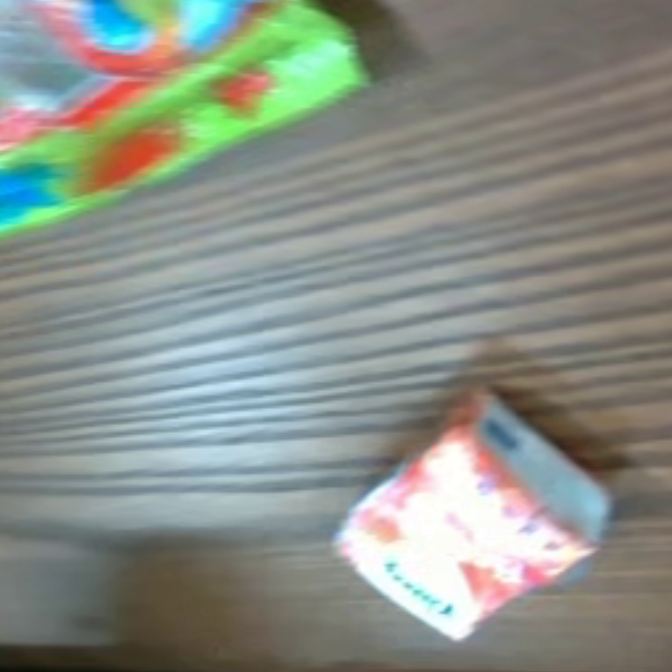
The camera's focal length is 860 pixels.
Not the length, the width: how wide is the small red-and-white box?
about 7.3 cm

